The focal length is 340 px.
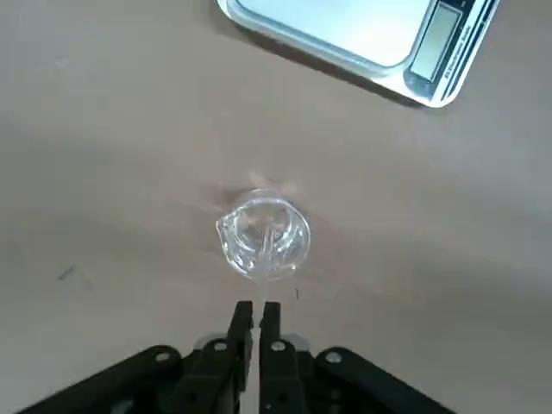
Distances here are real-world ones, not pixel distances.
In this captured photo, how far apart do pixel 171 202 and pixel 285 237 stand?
0.333 ft

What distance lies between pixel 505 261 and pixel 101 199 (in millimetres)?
377

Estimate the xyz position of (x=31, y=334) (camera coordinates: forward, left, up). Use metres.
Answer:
(0.296, 0.220, -0.109)

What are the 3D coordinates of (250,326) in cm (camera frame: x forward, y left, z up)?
(14.1, 1.1, -4.8)

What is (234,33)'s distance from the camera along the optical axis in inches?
10.31

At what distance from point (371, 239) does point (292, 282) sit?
0.082 meters

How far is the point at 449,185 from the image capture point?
0.993 ft

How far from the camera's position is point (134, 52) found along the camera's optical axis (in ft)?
0.848

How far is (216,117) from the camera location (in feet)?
0.898

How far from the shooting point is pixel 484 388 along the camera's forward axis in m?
0.351

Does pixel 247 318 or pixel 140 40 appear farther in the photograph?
pixel 140 40

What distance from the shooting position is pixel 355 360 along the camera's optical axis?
10.1cm

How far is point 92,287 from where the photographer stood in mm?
293

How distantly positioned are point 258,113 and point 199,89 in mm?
50

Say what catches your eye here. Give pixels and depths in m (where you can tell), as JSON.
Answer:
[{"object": "small beaker", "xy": [262, 234]}, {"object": "balance", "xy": [360, 34], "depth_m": 0.238}, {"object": "thin clear rod", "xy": [262, 269]}]

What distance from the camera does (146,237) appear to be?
0.946ft

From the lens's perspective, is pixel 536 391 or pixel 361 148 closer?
pixel 361 148

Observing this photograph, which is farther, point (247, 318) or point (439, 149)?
point (439, 149)
